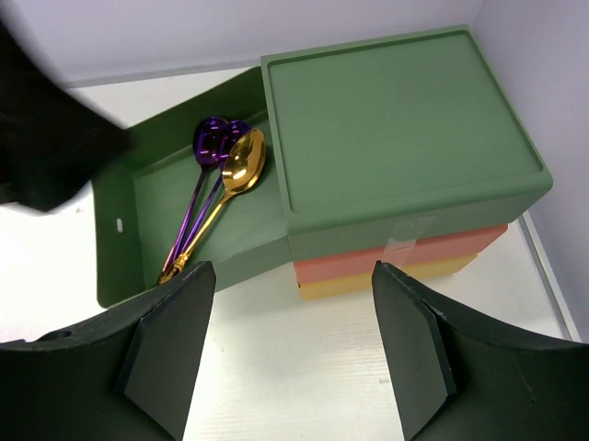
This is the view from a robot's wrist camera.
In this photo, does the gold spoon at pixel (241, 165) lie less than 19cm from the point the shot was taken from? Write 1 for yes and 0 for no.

0

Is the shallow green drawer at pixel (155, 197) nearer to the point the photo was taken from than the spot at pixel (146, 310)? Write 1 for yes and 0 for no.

0

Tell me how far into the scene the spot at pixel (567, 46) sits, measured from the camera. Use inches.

17.2in

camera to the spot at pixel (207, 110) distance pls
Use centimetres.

38.0cm

